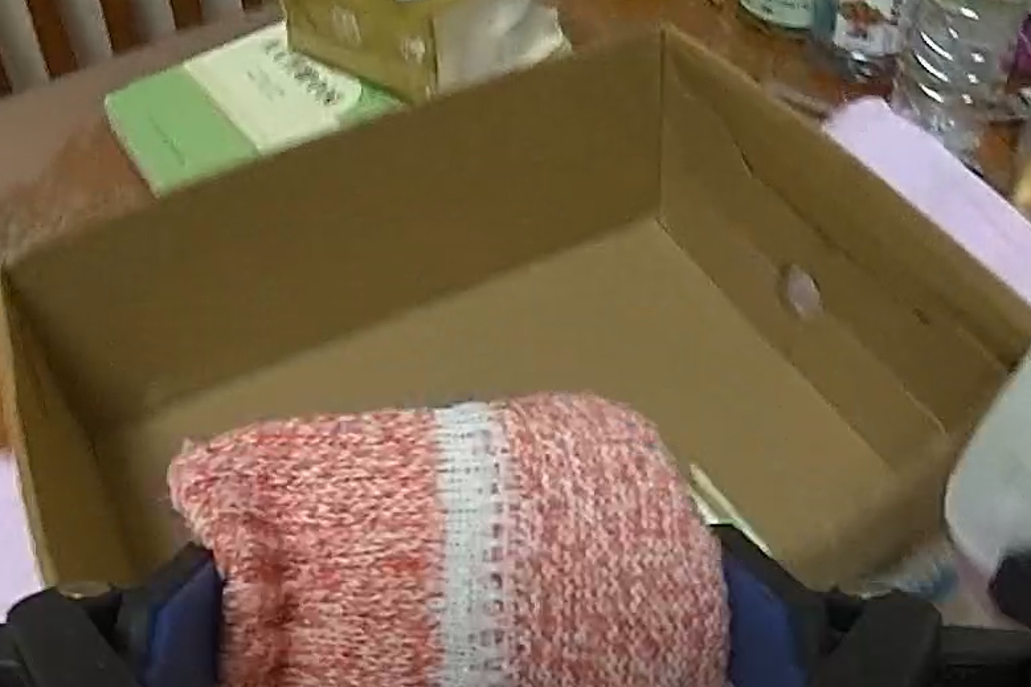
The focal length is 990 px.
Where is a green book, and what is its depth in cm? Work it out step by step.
Pixel: (249, 99)
Edges: (121, 143), (331, 68)
Apparent span = √((331 - 121)² + (143 - 68)²) = 223 px
Physical span ≈ 12.9 cm
Depth = focal length · physical span / apparent span = 990 · 12.9 / 223 = 57.3 cm
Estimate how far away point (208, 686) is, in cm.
12.0
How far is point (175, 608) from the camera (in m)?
0.112
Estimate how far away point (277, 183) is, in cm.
36.0
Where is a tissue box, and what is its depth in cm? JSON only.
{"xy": [448, 40], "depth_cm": 48.3}
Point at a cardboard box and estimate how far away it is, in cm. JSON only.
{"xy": [617, 220], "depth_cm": 46.1}
